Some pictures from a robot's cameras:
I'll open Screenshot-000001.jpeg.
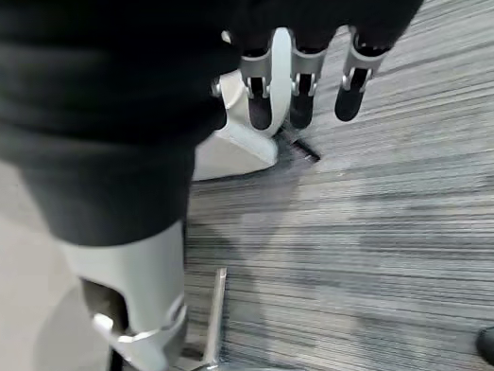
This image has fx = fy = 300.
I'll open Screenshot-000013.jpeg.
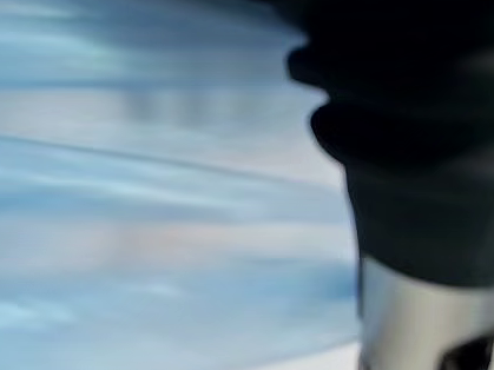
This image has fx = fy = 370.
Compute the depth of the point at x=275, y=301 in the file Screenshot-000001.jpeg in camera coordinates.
The camera is separated from the point at x=275, y=301 in the file Screenshot-000001.jpeg by 674 millimeters.
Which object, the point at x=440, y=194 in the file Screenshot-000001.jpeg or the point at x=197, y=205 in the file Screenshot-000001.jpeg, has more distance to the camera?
Looking at the point at x=440, y=194 in the file Screenshot-000001.jpeg and the point at x=197, y=205 in the file Screenshot-000001.jpeg, the one further back is the point at x=197, y=205 in the file Screenshot-000001.jpeg.
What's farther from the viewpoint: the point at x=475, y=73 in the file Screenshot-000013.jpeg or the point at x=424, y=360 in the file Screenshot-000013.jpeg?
Out of the point at x=475, y=73 in the file Screenshot-000013.jpeg and the point at x=424, y=360 in the file Screenshot-000013.jpeg, the one further from the camera is the point at x=424, y=360 in the file Screenshot-000013.jpeg.
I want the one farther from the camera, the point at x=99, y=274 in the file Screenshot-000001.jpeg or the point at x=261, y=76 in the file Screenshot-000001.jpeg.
Of the point at x=99, y=274 in the file Screenshot-000001.jpeg and the point at x=261, y=76 in the file Screenshot-000001.jpeg, the camera is farther from the point at x=261, y=76 in the file Screenshot-000001.jpeg.
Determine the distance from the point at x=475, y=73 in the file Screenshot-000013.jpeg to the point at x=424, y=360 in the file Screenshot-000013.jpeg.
distance from the point at x=475, y=73 in the file Screenshot-000013.jpeg to the point at x=424, y=360 in the file Screenshot-000013.jpeg is roughly 133 millimeters
